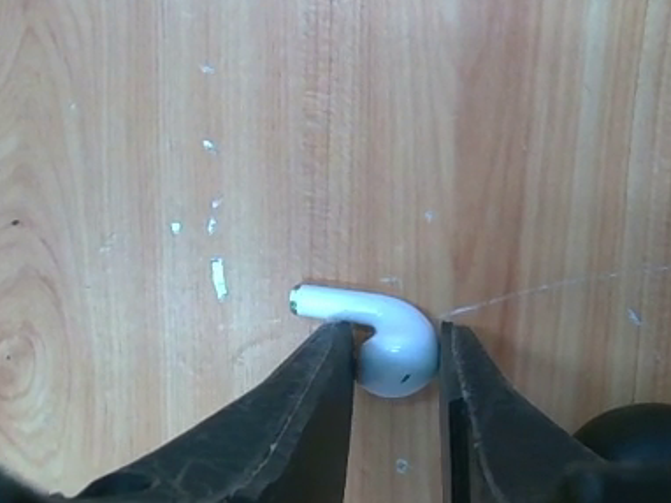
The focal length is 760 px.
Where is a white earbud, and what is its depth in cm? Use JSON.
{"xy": [387, 336], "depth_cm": 14.8}
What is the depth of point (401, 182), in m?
0.147
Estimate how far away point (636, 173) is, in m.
0.143
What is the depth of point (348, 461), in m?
0.159
